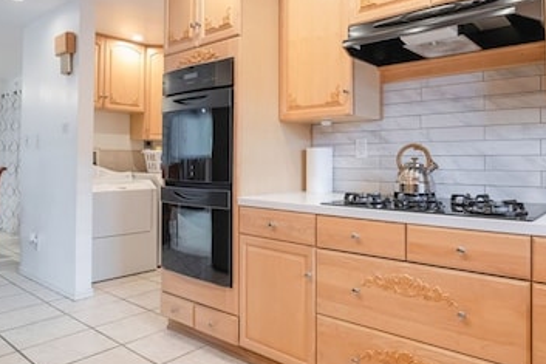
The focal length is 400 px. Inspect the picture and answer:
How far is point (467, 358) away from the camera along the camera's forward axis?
1401 mm

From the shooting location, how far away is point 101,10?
3.61m

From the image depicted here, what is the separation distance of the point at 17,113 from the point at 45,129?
11.5 ft

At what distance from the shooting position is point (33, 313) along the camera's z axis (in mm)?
3223

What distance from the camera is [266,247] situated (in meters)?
2.09

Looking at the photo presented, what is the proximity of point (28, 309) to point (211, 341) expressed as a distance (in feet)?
5.29

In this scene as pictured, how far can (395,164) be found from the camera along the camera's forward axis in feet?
7.31

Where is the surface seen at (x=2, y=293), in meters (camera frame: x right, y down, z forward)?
(-2.14, 0.87, 3.73)

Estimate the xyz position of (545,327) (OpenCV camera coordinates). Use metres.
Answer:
(0.89, 0.47, 1.21)

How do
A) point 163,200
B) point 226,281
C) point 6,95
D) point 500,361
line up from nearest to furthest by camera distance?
1. point 500,361
2. point 226,281
3. point 163,200
4. point 6,95

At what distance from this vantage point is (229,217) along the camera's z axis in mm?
2237

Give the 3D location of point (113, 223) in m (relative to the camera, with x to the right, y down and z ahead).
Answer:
(-1.39, 0.35, 3.94)

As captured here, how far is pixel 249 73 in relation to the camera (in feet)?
7.35

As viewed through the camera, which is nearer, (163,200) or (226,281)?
(226,281)

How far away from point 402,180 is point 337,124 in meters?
0.68

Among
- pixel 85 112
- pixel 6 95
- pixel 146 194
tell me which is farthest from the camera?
pixel 6 95

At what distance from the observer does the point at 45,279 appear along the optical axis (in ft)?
12.8

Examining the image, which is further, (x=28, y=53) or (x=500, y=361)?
(x=28, y=53)

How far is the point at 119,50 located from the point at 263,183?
2955 mm

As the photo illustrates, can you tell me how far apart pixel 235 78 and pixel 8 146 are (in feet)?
20.2

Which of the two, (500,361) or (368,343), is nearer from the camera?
(500,361)

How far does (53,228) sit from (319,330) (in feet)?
9.02

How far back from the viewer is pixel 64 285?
3603 mm
